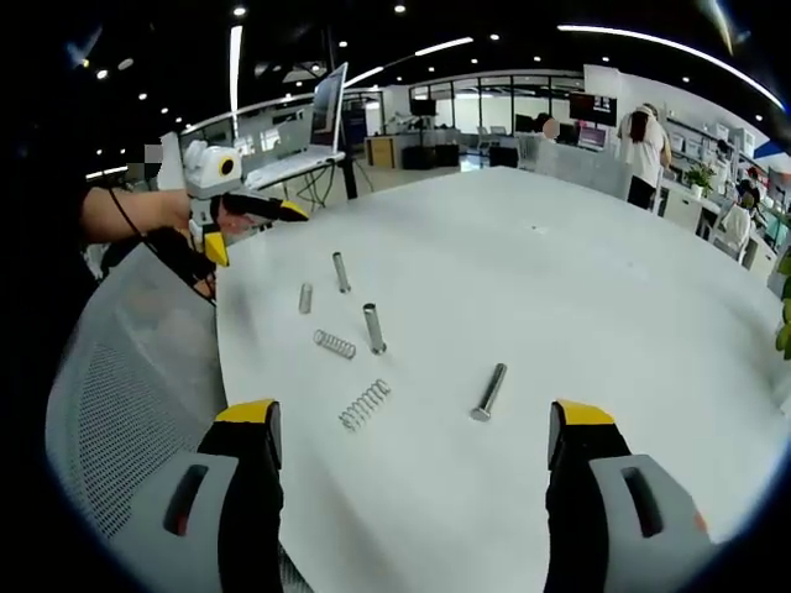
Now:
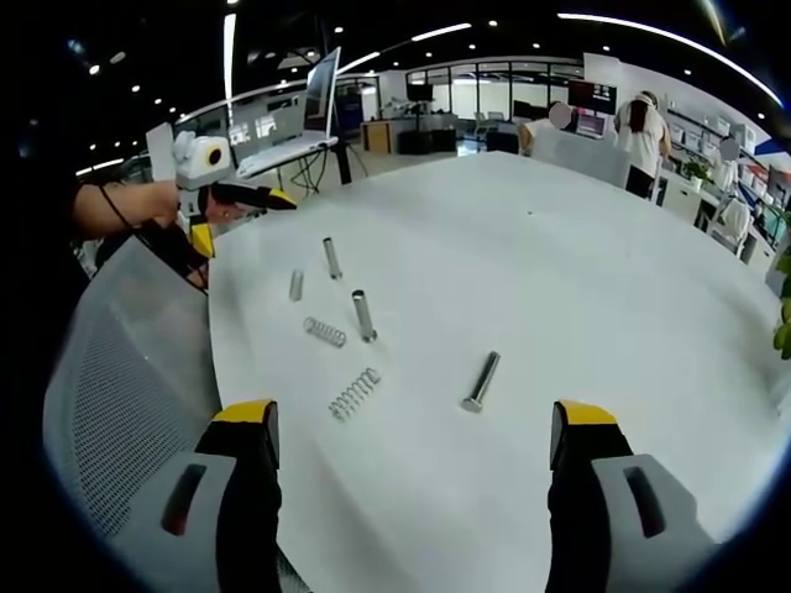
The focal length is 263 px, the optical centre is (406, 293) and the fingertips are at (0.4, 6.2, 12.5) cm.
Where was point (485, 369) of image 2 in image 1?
[492, 380]
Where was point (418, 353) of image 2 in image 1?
[427, 365]
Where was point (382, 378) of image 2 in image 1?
[392, 389]
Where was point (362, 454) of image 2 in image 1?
[372, 462]
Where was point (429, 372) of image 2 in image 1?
[438, 383]
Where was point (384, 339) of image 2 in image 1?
[394, 351]
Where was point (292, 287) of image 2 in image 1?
[301, 300]
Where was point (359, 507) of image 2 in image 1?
[365, 517]
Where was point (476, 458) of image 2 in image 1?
[483, 467]
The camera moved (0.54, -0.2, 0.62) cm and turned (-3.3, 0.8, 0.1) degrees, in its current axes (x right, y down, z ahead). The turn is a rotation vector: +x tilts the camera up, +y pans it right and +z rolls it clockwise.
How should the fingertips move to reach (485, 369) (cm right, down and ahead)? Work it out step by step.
Match in image 1: (492, 380)
Lens distortion: small
With the camera's turn undone = (492, 380) rotated by (3.3, -0.8, -0.1) degrees = (487, 363)
Shift in y = 363 - 369 = -6 px, too small to triangulate
Depth by eye ≈ 21.5 cm
Right of the camera ≈ 6.9 cm
Down from the camera ≈ 6.7 cm
From the fingertips = (right, down, depth) - fingertips = (6.9, 6.7, 21.5) - (0.4, 6.2, 12.5) = (6.5, 0.5, 9.0) cm
Is that point where the fingertips would close? no
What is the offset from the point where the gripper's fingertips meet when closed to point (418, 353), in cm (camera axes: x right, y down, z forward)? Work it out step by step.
Match in image 1: (427, 365)
Lens distortion: small
With the camera's turn undone = (427, 365) rotated by (3.3, -0.8, -0.1) degrees = (423, 349)
Shift in x = 423 - 418 = 5 px, too small to triangulate
Depth by eye ≈ 24.2 cm
Right of the camera ≈ 1.1 cm
Down from the camera ≈ 5.7 cm
From the fingertips = (right, down, depth) - fingertips = (1.1, 5.7, 24.2) - (0.4, 6.2, 12.5) = (0.7, -0.5, 11.7) cm
Is that point where the fingertips would close? no
